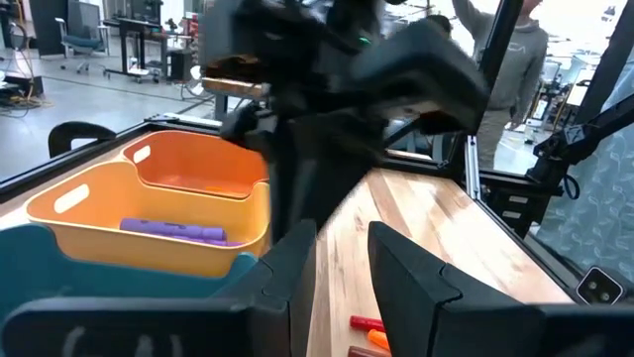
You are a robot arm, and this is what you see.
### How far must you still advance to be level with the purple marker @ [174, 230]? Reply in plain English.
0.220 meters.

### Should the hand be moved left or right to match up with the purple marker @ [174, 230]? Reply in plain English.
Left, that's it.

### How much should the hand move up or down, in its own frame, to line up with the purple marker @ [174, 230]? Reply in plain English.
Shift 0.119 meters down.

